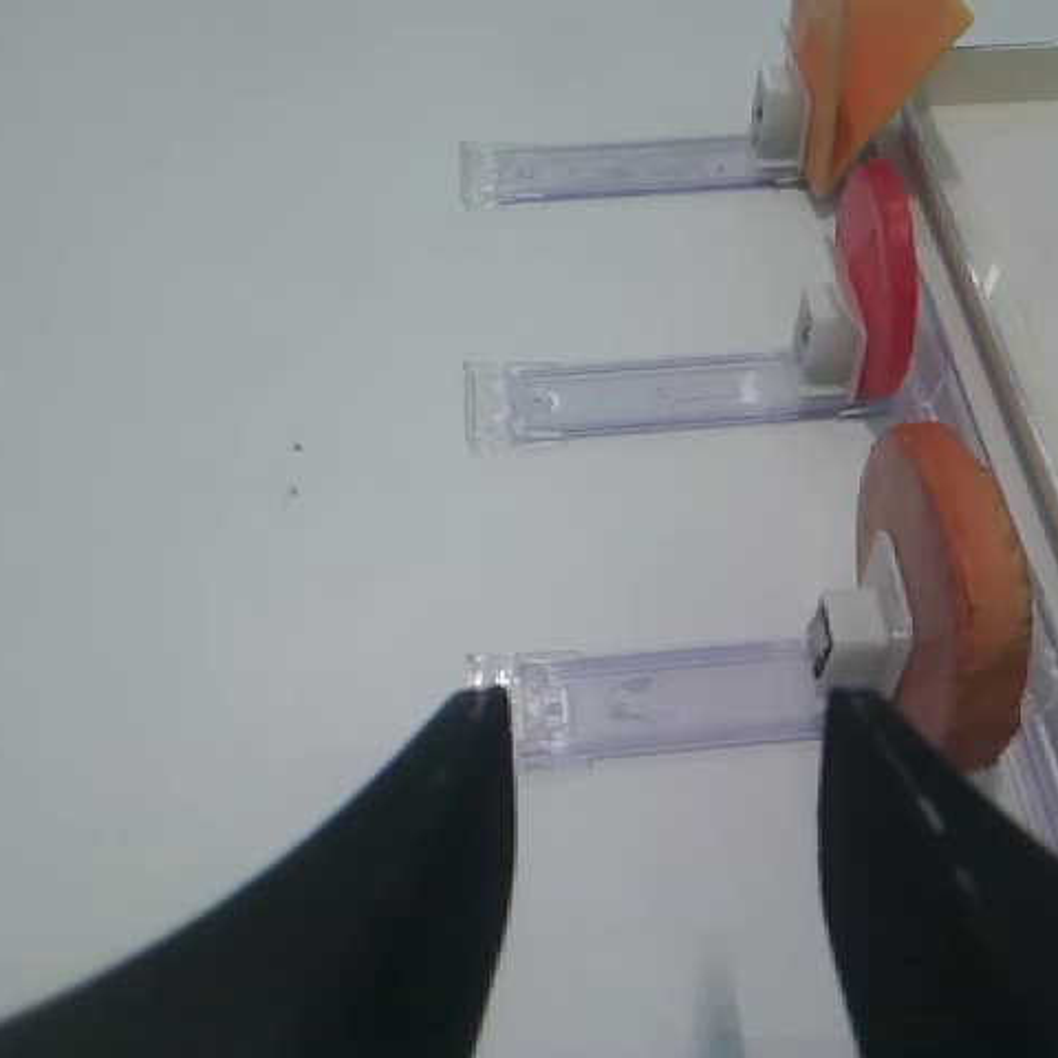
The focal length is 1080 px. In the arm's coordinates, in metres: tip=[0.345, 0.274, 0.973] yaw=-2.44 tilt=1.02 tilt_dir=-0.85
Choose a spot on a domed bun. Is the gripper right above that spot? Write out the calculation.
Domed bun: at (955, 583)
Going straight down, the gripper lands at: (683, 1054)
Error right in the picture ≈ 0.067 m
Error up in the picture ≈ 0.084 m
Picture right, in the arm's axes = (cos(yaw), sin(yaw)) = (cos(-2.44), sin(-2.44)) = (-0.764, -0.645)
Picture up, in the arm's axes = (-sin(yaw), cos(yaw)) = (0.645, -0.764)
Move = error right × picture right + error up × picture up = 0.067 × (-0.764, -0.645) + 0.084 × (0.645, -0.764) = (0.003, -0.107) m
Target = tip + move = (0.345, 0.274) + (0.003, -0.107) = (0.348, 0.167) m
Distance to move = √(0.003² + (-0.107)²) = 0.107 m
Lined up (within 0.02 m)? 0.107 ≥ 0.02, so no
